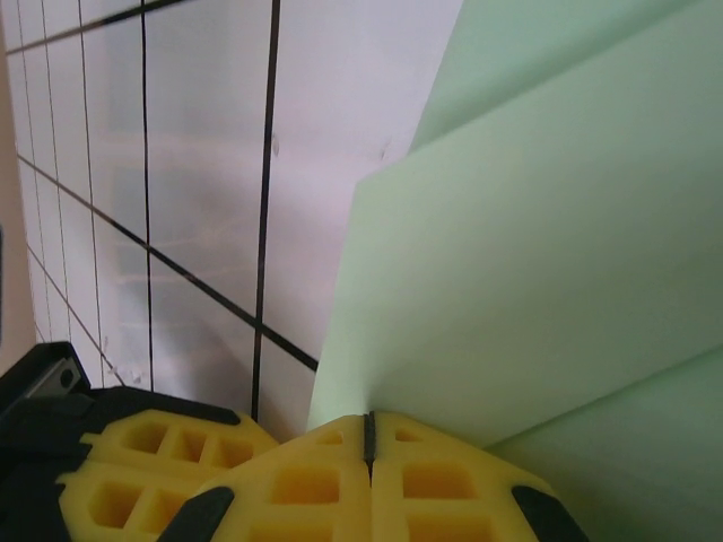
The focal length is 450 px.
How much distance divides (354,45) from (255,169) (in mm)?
49

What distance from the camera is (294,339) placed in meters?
0.128

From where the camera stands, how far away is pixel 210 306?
0.166 metres

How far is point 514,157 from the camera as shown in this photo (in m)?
0.070

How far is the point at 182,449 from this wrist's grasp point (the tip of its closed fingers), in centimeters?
6.0

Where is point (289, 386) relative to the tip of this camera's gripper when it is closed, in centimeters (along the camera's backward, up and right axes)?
(-3.9, 0.1, -2.3)

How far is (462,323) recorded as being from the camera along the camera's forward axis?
8.2 cm

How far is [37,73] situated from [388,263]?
398mm

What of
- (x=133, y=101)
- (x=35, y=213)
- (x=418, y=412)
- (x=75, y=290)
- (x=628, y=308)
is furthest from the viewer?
(x=35, y=213)

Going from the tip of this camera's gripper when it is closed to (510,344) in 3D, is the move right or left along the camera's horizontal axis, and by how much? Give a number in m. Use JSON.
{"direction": "right", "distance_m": 0.023}

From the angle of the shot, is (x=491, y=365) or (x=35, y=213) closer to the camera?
(x=491, y=365)

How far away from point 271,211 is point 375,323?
1.95 inches

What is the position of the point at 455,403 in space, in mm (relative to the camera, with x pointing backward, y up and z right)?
(-85, -24, 18)

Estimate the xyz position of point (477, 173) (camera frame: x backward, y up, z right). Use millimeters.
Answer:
(-76, 17, 20)

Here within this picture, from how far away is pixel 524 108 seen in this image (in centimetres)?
6.7

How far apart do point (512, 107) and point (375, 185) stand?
34mm

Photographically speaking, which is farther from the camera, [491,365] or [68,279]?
[68,279]

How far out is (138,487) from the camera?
10.4 centimetres

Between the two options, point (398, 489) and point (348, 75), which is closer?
point (398, 489)

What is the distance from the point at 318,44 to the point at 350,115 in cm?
2.1

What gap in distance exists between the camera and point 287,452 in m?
0.074

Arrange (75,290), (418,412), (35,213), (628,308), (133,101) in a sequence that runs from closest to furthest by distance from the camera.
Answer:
(628,308) → (418,412) → (133,101) → (75,290) → (35,213)

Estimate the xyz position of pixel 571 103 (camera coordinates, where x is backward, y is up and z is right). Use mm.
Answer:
(-62, 24, 30)

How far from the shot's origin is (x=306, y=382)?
0.412 feet

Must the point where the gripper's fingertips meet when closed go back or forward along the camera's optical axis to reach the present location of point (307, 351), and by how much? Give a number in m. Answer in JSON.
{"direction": "forward", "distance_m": 0.030}

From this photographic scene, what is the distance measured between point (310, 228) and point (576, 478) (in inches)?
3.11

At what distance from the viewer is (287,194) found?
12.1cm
